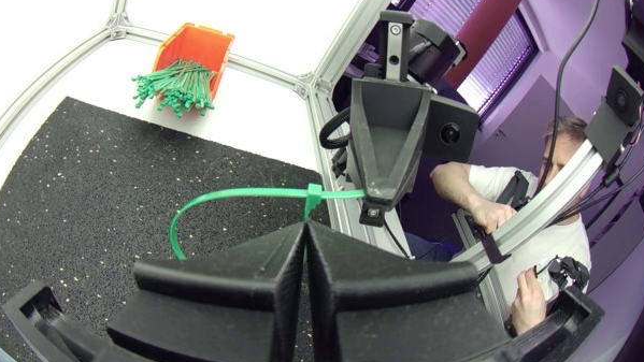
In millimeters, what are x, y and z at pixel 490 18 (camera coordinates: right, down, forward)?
(1701, -1512, 1540)

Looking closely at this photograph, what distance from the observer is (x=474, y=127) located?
6.26 inches

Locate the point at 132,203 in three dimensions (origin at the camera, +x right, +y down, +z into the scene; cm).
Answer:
(-26.2, 3.8, 26.4)

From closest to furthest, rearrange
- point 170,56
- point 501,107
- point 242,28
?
point 170,56
point 242,28
point 501,107

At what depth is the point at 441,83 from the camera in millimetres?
868

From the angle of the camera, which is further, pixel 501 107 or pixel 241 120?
pixel 501 107

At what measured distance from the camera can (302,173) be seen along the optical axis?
0.495 meters

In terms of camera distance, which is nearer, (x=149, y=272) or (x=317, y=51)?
(x=149, y=272)

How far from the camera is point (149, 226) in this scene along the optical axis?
0.865ft

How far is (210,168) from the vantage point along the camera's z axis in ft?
1.247

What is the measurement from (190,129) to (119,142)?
148 mm

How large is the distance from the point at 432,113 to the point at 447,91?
35.90 inches

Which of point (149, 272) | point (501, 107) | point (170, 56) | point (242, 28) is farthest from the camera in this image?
point (501, 107)

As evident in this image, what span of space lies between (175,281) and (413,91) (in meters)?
0.148

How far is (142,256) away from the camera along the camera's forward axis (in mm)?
235

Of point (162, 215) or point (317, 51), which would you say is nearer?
point (162, 215)

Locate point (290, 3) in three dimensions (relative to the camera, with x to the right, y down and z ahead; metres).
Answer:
(-0.083, -0.512, 0.565)

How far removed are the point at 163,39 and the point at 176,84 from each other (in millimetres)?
377

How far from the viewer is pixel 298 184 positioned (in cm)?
47.0

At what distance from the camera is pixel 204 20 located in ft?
1.787

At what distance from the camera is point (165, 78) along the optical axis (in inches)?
13.90

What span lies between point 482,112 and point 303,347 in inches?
163.06

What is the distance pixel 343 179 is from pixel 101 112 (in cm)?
50.0
